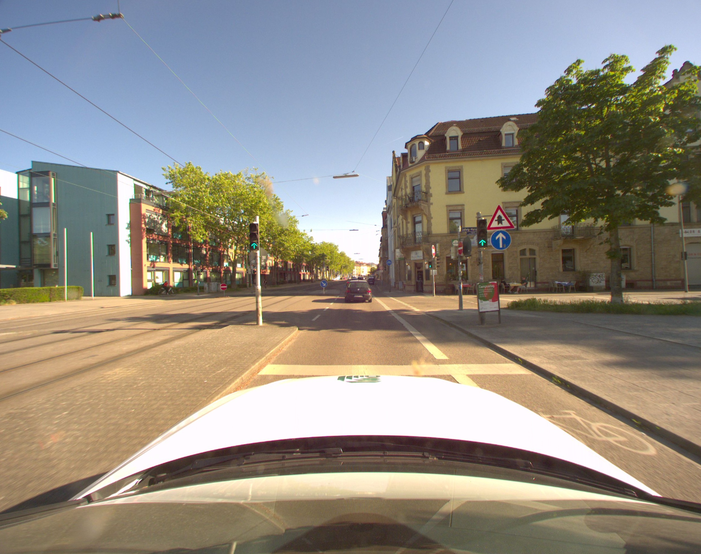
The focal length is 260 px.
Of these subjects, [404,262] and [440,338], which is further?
[404,262]

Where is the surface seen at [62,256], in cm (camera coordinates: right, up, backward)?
(-3152, 199, -2821)

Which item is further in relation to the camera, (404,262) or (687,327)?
(404,262)

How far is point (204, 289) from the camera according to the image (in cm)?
3329

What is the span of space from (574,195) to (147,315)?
17497 millimetres

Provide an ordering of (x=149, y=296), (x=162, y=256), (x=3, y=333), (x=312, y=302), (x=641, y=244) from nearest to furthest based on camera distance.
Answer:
1. (x=3, y=333)
2. (x=312, y=302)
3. (x=641, y=244)
4. (x=149, y=296)
5. (x=162, y=256)

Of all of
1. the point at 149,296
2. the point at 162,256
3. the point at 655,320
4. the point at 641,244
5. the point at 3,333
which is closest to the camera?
the point at 655,320

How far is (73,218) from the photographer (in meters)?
28.2

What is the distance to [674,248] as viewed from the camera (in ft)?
66.9

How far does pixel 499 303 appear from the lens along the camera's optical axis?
14888mm

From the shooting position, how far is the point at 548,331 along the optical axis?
646cm

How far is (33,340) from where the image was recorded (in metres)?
6.96

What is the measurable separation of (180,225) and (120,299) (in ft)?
33.5

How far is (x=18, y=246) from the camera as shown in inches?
1247

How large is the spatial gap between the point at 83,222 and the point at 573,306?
138 ft

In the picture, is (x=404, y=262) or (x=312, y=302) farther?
(x=404, y=262)

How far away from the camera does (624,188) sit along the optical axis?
9.19 meters

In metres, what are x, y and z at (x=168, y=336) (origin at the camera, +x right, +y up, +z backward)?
(-5.18, -1.66, -7.25)

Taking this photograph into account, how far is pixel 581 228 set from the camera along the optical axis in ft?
69.9

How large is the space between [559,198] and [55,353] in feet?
45.8

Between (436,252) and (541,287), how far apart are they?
8912 millimetres

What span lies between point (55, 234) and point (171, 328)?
109 feet

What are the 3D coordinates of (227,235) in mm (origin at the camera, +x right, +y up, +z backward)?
(-18278, 5689, -37563)
